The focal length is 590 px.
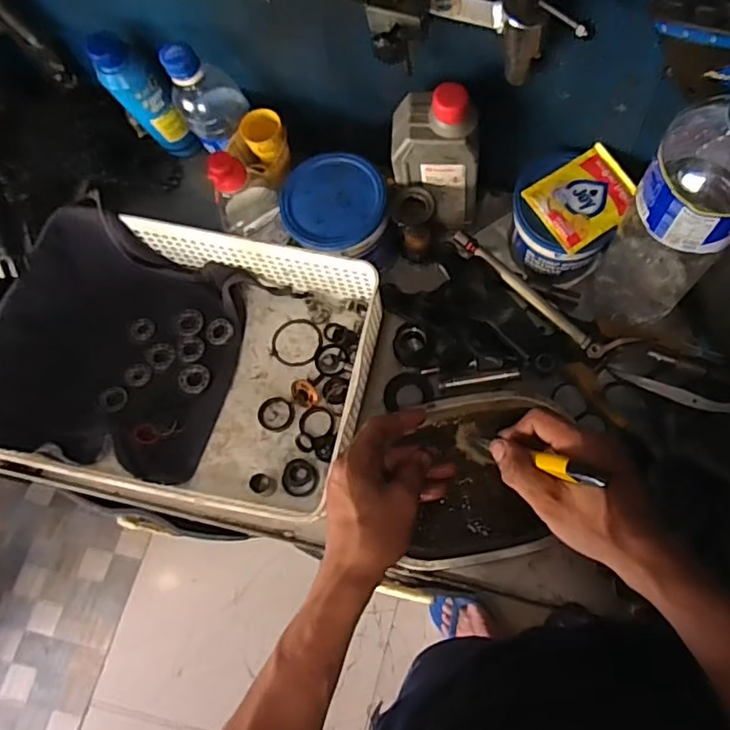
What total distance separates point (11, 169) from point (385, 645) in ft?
3.659

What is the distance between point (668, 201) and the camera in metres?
0.390

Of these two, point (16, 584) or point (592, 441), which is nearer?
point (592, 441)

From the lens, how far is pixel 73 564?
150.3cm

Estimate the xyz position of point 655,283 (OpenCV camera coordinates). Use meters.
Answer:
(0.315, -0.088, 0.589)

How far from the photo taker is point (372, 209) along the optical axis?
57.2cm

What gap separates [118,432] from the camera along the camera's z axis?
1.995 ft

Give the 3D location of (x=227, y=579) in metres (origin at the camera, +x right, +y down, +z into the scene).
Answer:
(-0.300, 0.502, 1.448)

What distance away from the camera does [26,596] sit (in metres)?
1.506

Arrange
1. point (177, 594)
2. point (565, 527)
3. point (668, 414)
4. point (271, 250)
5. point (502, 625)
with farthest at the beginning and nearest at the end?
point (177, 594), point (502, 625), point (271, 250), point (668, 414), point (565, 527)

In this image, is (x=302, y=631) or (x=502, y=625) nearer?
(x=302, y=631)

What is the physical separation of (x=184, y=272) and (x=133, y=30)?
0.233 meters

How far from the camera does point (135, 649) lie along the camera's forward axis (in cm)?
142.9

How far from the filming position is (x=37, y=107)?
71.8 centimetres

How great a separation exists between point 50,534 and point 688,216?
1581mm

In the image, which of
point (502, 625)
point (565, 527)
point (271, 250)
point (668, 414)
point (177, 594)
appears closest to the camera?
point (565, 527)

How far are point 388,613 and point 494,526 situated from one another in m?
0.871

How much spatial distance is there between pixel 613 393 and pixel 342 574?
1.095 feet

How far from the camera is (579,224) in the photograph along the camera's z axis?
1.733 feet

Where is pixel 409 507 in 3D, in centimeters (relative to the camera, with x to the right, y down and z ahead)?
(3.8, 11.1, 45.8)

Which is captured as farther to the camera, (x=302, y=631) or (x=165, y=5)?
(x=165, y=5)

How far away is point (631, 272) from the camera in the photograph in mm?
570

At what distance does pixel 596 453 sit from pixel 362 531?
0.581 ft
